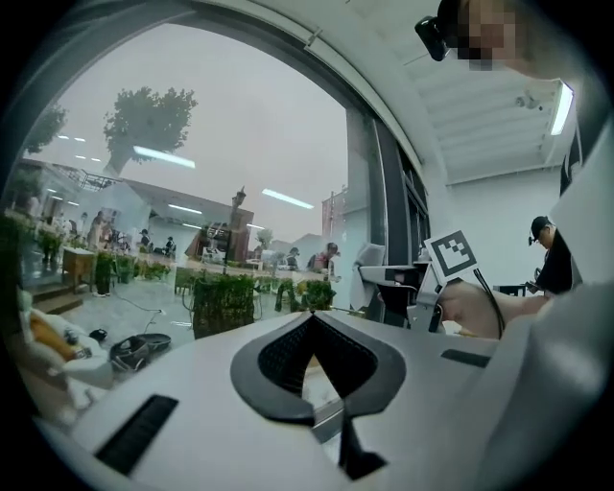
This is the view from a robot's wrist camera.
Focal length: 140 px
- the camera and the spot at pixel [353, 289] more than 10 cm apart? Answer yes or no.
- yes
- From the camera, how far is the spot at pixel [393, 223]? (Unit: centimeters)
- about 77.0 cm
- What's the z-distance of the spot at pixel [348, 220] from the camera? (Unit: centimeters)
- about 84.6 cm
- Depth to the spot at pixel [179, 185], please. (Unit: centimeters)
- about 38.2 cm
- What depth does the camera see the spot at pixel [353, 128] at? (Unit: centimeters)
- about 95.6 cm
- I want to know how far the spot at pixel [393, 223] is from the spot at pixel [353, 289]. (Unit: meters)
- about 0.701 m
